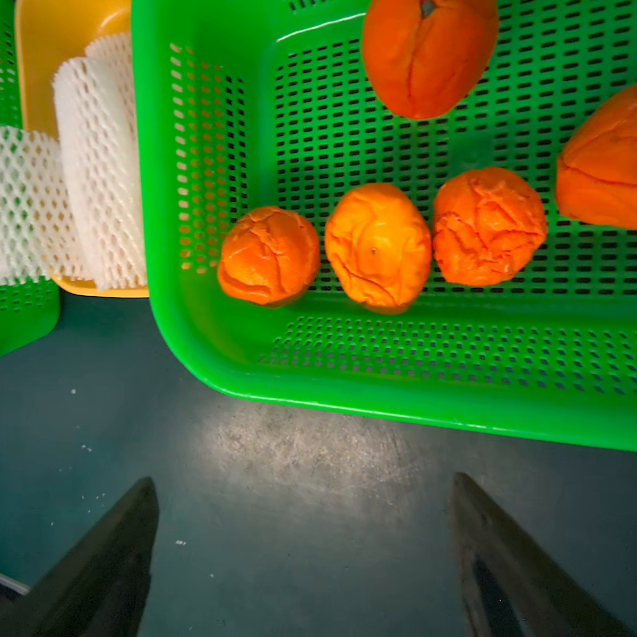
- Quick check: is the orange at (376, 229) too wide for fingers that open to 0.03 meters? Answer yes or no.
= yes
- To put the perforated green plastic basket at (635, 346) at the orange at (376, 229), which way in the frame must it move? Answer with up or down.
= up
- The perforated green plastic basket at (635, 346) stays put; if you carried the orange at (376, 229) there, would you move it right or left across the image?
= right
